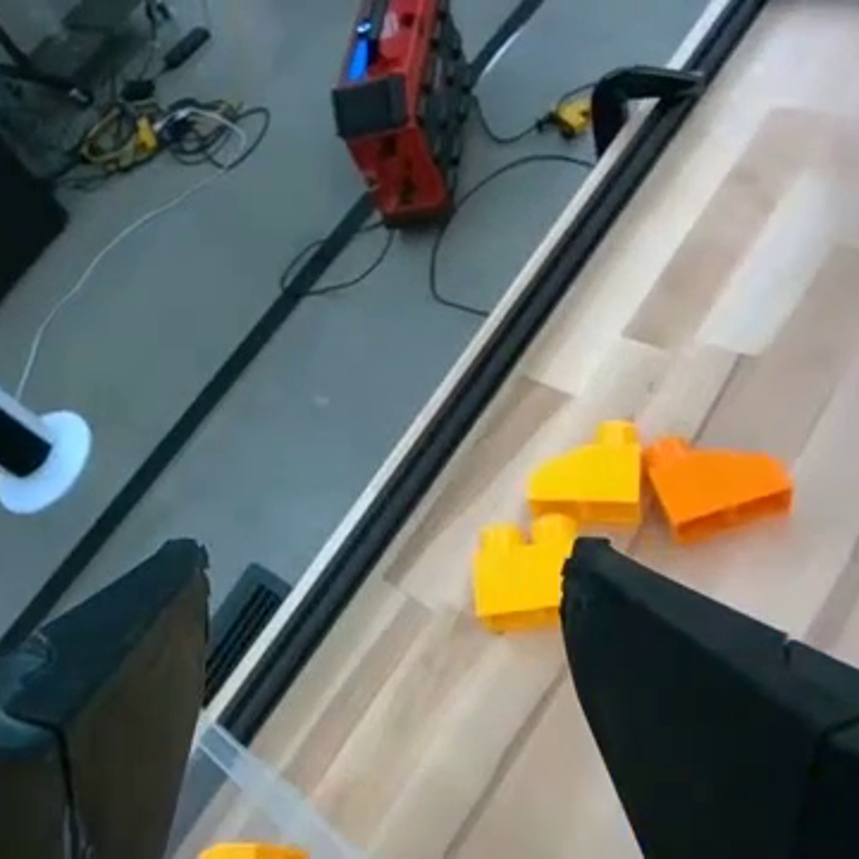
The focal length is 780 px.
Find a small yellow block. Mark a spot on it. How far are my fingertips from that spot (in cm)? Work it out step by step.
Where the fingertips would meet: at (388, 572), depth ≈ 11.0 cm
Small yellow block: at (583, 485), depth ≈ 44.9 cm
Ahead = object depth - fingertip depth = 44.9 - 11.0 = 33.9 cm
Right of the fingertips ≈ 14.5 cm
Down from the fingertips ≈ 0.9 cm
Distance = sqrt(ahead^2 + right^2 + down^2) = sqrt(33.9^2 + 14.5^2 + 0.9^2) = 36.9 cm
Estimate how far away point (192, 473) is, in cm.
179.6
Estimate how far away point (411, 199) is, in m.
1.76
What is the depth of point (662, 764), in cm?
7.9
